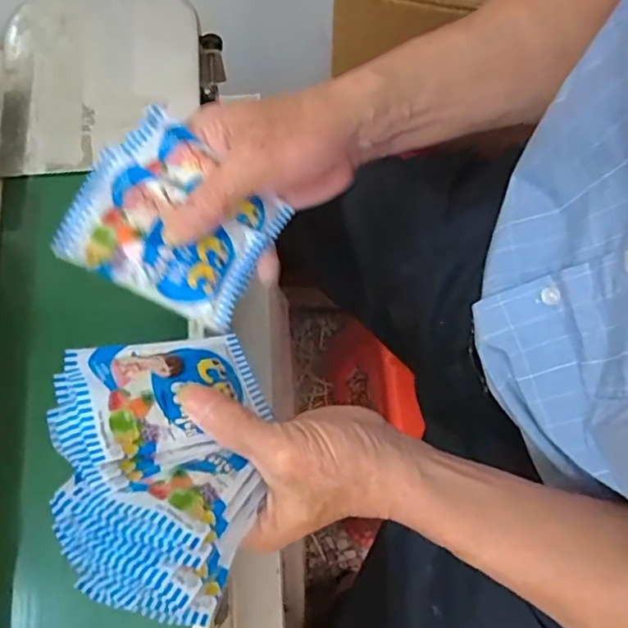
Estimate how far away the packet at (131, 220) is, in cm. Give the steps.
Endpoints: (88, 174), (256, 268)
True size ≈ 11.0 cm
Size in the image = √((256 − 88)² + (268 − 174)²) = 193 px
Focal length ≈ 590 px
Depth = focal length × true size / size in the image = 590 × 11.0 / 193 = 33.6 cm
